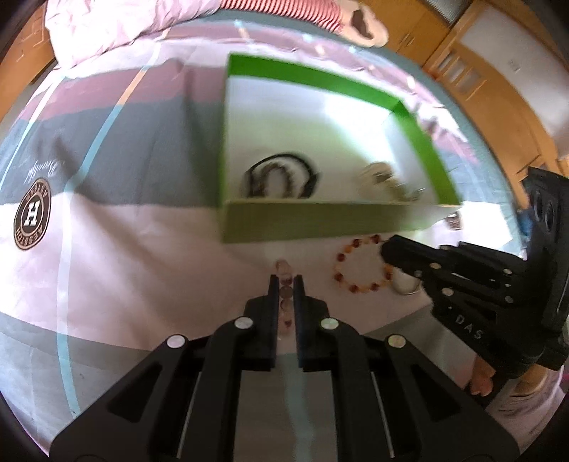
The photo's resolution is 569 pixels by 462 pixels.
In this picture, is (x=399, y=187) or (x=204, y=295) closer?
(x=204, y=295)

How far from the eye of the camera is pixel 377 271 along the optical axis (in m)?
0.214

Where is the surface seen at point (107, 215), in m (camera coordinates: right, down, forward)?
(-0.160, -0.010, 0.151)

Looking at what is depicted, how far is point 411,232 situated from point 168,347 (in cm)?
29.0

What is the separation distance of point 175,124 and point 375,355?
0.274 metres

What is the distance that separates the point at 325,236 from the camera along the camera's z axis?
21.0 cm

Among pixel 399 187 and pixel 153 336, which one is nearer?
pixel 153 336

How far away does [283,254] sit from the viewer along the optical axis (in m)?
0.191

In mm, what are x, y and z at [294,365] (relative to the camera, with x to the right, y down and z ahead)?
(8, 112, 152)

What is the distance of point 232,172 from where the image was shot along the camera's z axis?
209mm

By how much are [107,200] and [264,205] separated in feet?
0.520

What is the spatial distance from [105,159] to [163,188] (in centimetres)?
9.0

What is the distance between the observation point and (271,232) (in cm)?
17.2

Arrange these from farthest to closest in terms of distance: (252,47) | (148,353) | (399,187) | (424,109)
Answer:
1. (424,109)
2. (252,47)
3. (399,187)
4. (148,353)

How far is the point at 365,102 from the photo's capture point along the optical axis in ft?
0.940

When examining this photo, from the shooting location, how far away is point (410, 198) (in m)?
0.238

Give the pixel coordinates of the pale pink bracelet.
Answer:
[284, 280]

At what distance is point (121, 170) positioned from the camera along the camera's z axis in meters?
0.172
